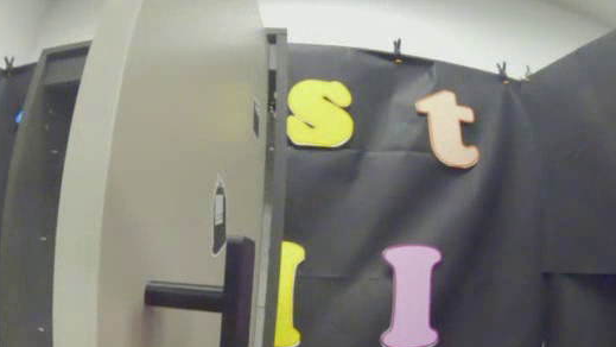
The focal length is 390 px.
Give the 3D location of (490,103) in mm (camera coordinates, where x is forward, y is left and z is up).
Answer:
(1110, -579, 282)

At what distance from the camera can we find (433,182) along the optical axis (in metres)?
0.999

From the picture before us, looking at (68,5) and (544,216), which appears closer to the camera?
(544,216)

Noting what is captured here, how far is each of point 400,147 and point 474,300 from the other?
1.595ft

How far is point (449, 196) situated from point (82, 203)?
985mm

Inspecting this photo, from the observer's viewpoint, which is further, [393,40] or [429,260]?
[393,40]

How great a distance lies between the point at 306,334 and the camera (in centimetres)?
84.7

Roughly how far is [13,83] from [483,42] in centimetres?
165.4

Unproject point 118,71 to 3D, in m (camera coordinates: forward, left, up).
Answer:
(0.117, 0.061, 0.043)

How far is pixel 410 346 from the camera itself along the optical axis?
81.8cm

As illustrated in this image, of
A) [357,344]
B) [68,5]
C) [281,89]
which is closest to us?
[281,89]

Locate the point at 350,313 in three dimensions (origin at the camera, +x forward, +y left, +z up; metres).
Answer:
(0.867, -0.114, -0.371)

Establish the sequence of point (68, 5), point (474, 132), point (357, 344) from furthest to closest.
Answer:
1. point (68, 5)
2. point (474, 132)
3. point (357, 344)

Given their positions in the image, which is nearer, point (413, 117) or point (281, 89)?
point (281, 89)

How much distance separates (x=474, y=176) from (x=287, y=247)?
0.560 metres

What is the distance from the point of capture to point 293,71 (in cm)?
113.0

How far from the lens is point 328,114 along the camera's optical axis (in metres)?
1.072

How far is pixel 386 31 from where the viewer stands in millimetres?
1234

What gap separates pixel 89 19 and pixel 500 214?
166.0cm

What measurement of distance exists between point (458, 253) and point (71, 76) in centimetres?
91.6

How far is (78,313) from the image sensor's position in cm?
9.1

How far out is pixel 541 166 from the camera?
1011 millimetres

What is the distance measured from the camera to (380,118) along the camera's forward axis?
1.085m
